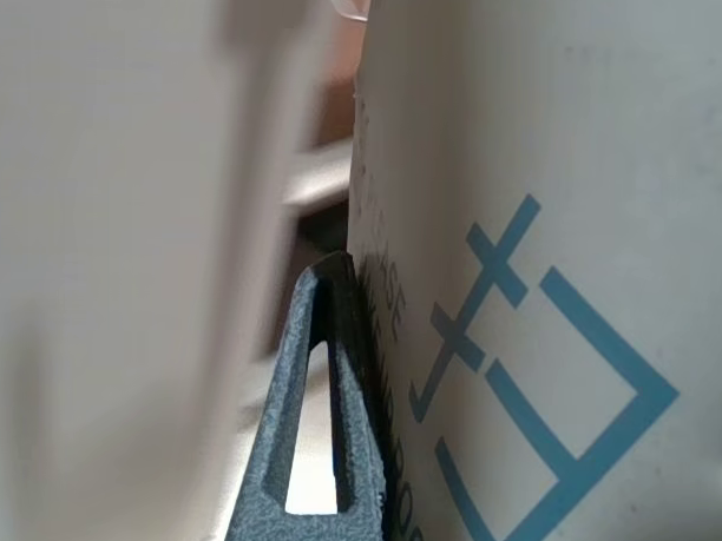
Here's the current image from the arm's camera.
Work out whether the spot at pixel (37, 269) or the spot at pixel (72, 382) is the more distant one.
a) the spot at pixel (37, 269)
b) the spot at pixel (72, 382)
b) the spot at pixel (72, 382)
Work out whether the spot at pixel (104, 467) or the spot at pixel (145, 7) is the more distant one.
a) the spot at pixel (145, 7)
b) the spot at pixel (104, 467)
b) the spot at pixel (104, 467)
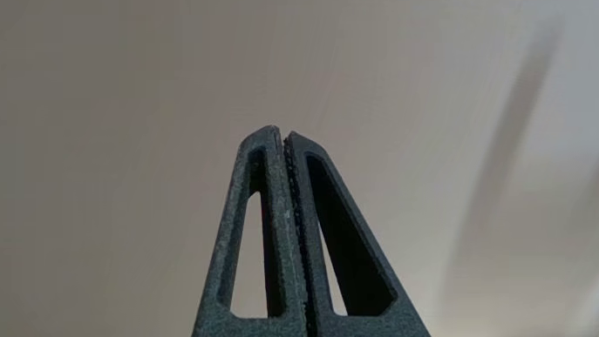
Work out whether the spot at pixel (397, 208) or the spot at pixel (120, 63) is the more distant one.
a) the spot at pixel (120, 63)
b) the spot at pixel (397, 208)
b) the spot at pixel (397, 208)
